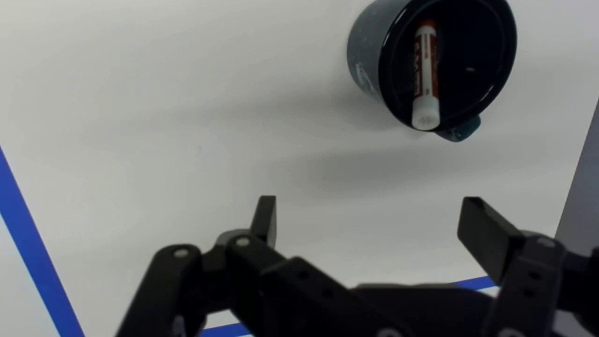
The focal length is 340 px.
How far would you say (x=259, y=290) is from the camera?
0.325 ft

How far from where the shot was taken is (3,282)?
34.6 cm

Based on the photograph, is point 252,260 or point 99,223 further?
point 99,223

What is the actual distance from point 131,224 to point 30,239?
0.09m

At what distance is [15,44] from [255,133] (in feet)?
0.65

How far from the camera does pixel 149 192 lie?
33.7cm

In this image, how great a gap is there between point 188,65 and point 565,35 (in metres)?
0.37

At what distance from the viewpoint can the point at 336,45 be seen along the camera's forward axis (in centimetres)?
31.2

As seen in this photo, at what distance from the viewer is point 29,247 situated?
1.108 feet

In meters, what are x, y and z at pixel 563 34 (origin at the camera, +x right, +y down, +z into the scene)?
(0.264, -0.136, 0.346)

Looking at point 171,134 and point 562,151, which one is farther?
point 562,151

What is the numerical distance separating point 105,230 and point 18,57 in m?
0.17

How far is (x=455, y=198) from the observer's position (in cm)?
41.1

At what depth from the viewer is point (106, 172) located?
12.64 inches

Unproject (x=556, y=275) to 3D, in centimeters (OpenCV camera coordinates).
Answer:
(6.7, 2.8, 9.1)

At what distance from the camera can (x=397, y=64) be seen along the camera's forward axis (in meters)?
0.28

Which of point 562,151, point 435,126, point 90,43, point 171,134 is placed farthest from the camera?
point 562,151

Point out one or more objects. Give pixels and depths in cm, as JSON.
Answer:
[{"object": "cup", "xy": [468, 50], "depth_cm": 26.6}]
